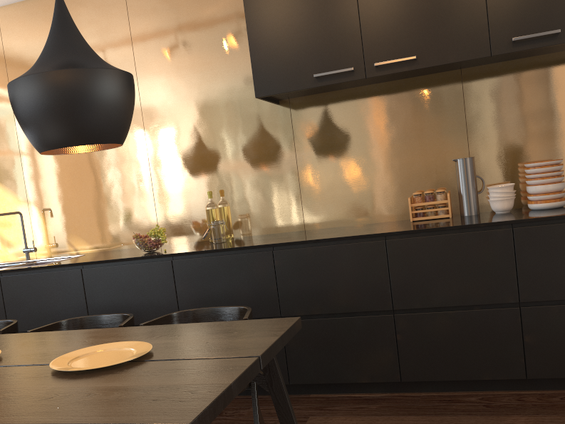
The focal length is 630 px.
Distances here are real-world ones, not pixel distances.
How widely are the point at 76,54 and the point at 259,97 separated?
182cm

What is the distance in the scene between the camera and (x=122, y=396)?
5.64 ft

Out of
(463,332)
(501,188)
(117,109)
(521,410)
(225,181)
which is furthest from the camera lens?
(225,181)

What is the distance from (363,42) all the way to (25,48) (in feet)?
8.62

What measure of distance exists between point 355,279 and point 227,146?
1.43 m

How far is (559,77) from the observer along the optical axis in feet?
12.2

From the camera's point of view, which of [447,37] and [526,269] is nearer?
[526,269]

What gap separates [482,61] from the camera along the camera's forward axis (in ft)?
12.1

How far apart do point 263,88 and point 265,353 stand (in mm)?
2056

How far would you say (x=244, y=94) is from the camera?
13.9 feet

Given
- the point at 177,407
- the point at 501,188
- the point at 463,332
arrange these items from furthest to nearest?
the point at 501,188 → the point at 463,332 → the point at 177,407

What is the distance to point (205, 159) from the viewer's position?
14.3 ft

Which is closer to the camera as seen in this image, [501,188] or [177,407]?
[177,407]

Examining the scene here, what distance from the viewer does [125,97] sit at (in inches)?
80.7

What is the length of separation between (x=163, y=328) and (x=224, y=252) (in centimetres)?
110

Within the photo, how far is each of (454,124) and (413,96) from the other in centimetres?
30

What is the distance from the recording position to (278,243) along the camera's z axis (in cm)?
352

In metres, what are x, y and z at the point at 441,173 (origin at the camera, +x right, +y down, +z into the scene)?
(0.98, -0.23, 3.94)

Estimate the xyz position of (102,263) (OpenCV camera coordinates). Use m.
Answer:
(-1.11, 0.32, 3.86)

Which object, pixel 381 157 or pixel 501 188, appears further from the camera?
pixel 381 157

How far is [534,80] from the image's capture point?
12.4ft

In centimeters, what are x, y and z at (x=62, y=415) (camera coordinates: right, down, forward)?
(-58, 54, 162)

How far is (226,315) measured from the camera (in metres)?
2.96
